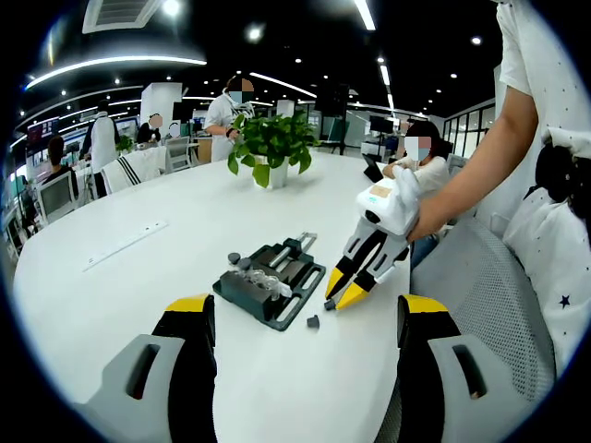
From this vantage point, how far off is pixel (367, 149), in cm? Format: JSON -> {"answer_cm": 409.4}
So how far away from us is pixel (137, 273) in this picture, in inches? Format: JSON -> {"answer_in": 10.6}
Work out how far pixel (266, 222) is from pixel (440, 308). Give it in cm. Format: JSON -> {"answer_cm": 46.2}
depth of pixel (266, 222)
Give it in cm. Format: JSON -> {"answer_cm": 50.6}
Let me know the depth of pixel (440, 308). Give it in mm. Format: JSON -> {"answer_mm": 76}
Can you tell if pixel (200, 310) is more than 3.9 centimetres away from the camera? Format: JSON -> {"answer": true}
